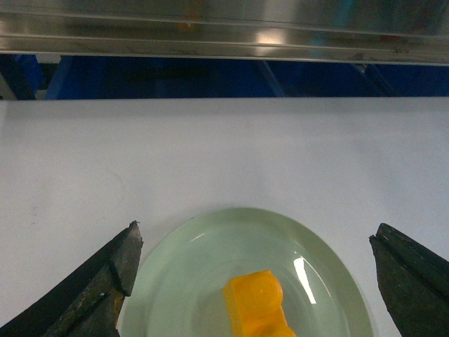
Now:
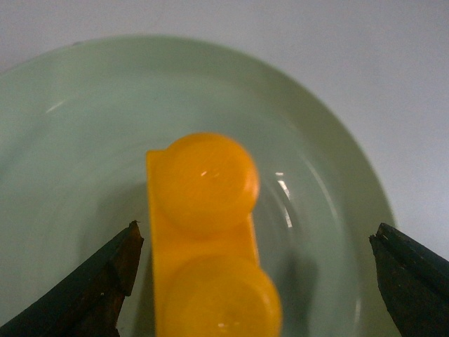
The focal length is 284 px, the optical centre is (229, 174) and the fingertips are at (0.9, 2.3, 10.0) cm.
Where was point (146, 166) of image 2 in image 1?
[232, 286]
